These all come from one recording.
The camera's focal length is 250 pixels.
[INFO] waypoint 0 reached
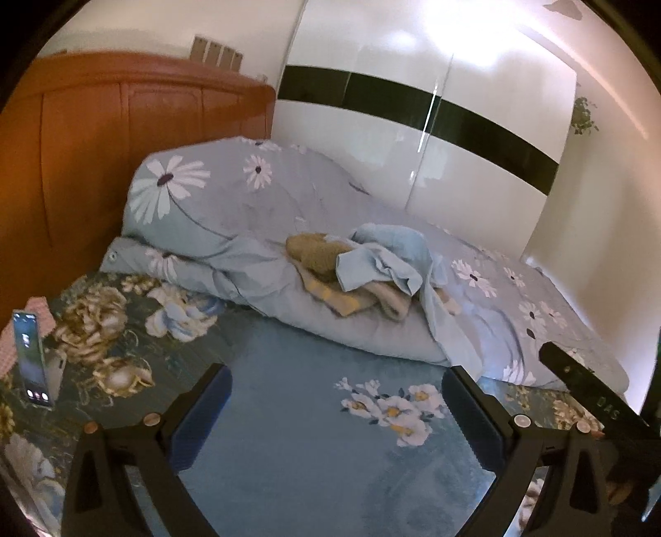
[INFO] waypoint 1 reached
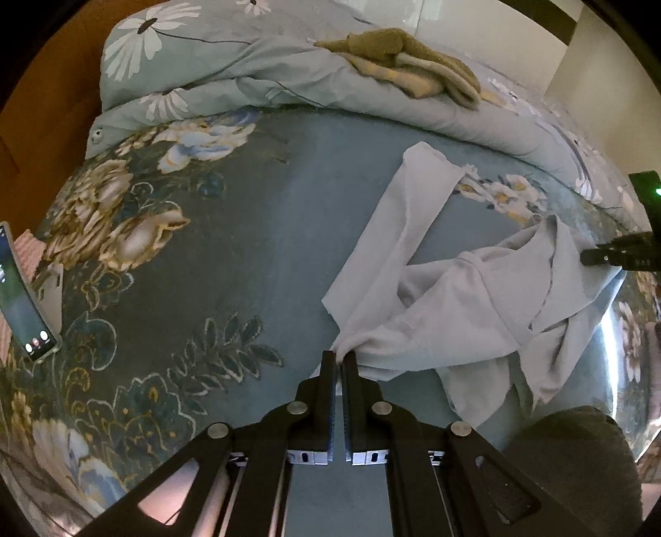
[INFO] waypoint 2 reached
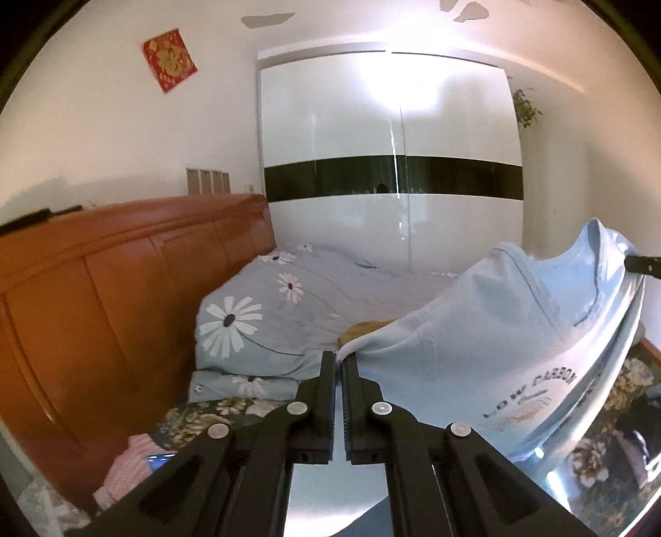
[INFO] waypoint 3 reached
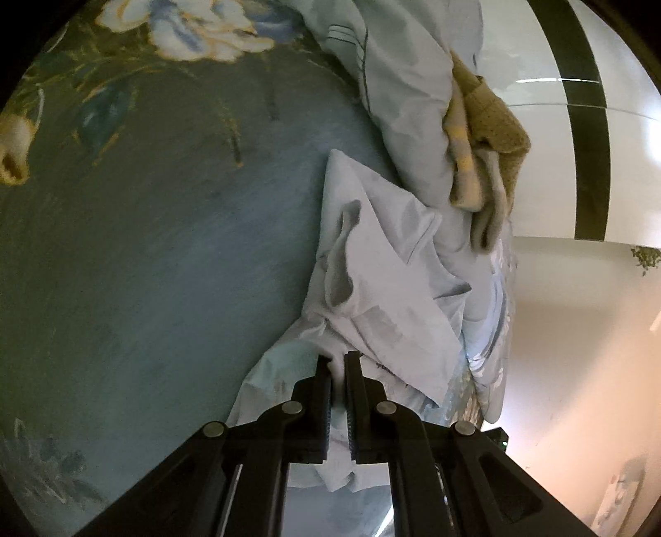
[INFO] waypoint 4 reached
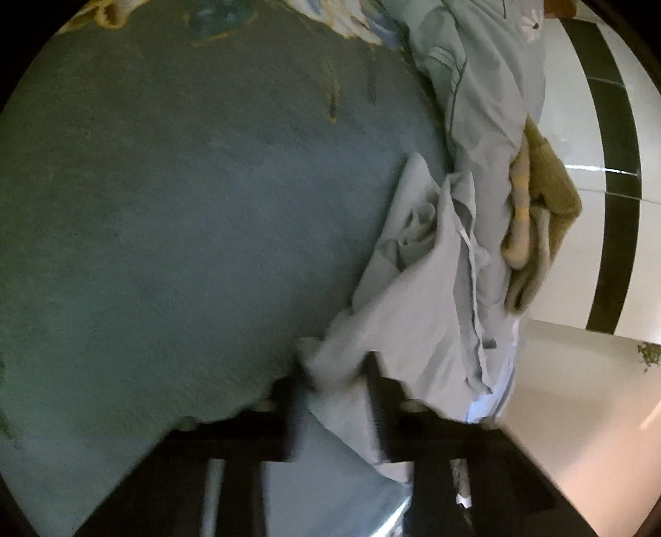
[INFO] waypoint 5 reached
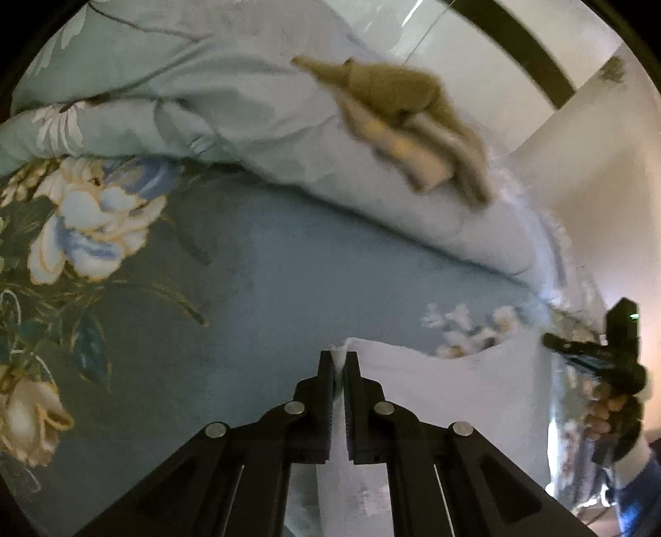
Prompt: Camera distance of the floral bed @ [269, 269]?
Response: 198 mm

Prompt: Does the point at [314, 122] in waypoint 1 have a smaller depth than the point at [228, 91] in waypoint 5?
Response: No

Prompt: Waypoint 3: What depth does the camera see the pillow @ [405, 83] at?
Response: 167 mm

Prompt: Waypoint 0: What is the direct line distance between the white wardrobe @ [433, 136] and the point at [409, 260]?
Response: 1166 mm

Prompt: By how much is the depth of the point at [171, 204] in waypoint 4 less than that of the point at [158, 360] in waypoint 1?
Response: 105 mm

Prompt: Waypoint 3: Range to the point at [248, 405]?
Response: 141 mm

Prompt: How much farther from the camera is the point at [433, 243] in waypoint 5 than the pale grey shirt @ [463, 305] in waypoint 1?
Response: 139 mm

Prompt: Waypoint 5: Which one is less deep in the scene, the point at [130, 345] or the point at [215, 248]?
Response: The point at [130, 345]

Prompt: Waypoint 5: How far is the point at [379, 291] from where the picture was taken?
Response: 233 mm

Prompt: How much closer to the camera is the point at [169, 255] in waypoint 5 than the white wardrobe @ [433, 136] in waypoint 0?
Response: 1068 mm

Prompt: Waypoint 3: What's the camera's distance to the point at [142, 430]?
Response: 95 mm

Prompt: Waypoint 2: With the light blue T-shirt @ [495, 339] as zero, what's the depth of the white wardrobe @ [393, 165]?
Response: 1356 mm

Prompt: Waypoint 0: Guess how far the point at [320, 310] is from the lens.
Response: 522 mm

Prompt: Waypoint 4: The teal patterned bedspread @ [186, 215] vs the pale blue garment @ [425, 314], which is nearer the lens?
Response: The teal patterned bedspread

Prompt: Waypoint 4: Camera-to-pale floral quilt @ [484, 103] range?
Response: 158 mm

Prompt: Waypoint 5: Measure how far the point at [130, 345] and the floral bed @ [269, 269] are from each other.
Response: 125 mm

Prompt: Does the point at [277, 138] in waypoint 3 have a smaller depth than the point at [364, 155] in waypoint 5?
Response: Yes

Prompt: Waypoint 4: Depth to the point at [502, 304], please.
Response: 312 mm

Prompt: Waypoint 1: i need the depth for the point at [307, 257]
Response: 234 mm

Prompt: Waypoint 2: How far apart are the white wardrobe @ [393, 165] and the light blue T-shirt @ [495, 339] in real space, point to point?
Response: 1626 mm

